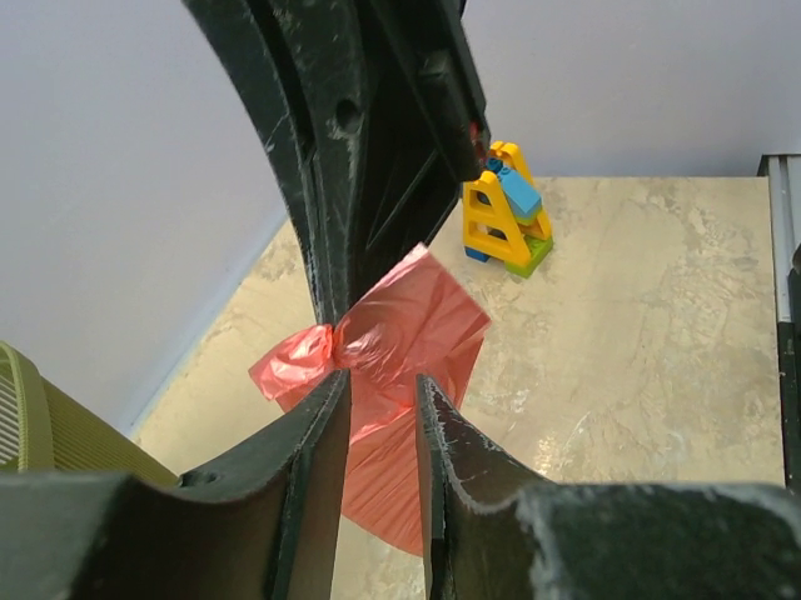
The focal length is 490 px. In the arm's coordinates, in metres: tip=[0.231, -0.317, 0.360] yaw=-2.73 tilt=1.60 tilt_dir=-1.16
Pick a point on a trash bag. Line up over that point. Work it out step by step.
Trash bag: pixel (412, 331)
Going straight down, the gripper lands: below the picture
Offset right in the picture ≈ 0.009 m
Offset up in the picture ≈ 0.020 m
Picture right, in the arm's axes = (cos(yaw), sin(yaw)) = (cos(-2.73), sin(-2.73)) = (-0.916, -0.400)
Picture up, in the arm's axes = (-sin(yaw), cos(yaw)) = (0.400, -0.916)
Move = offset right · picture right + offset up · picture up = 0.009 · (-0.916, -0.400) + 0.020 · (0.400, -0.916) = (0.000, -0.022) m
New position = tip + move = (0.231, -0.317) + (0.000, -0.022) = (0.231, -0.339) m
Distance to move = √(0.000² + (-0.022)²) = 0.022 m
Lined up before moving (within 0.02 m)? 0.022 ≥ 0.02, so no
